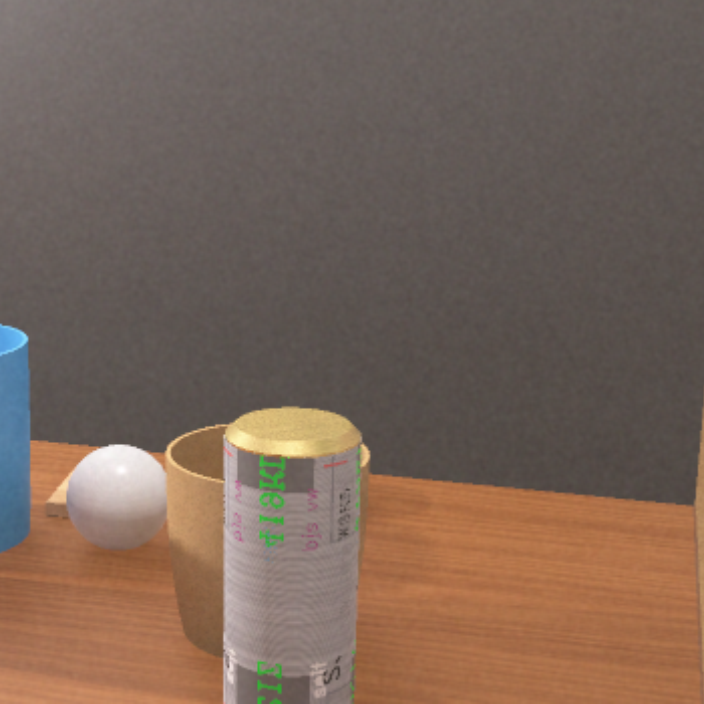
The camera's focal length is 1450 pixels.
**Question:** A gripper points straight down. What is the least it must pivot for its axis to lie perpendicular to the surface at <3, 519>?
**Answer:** ~88 degrees

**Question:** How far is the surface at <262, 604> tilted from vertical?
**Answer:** ~0 degrees

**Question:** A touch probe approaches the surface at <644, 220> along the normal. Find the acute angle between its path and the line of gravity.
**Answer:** ~90 degrees

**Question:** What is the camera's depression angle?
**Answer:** ~14 degrees

